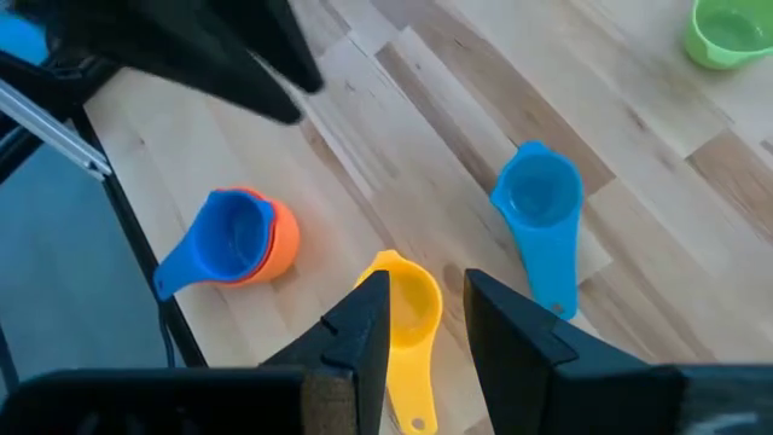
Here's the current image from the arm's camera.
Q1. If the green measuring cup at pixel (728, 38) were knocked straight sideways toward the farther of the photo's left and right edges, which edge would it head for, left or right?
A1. Left.

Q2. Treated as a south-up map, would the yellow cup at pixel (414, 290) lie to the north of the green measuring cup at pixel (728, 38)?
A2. Yes.

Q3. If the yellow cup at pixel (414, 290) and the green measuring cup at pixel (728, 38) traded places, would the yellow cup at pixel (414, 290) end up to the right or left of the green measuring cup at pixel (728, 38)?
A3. Right.

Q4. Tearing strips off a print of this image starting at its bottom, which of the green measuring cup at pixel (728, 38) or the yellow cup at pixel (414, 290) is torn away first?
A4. The yellow cup.

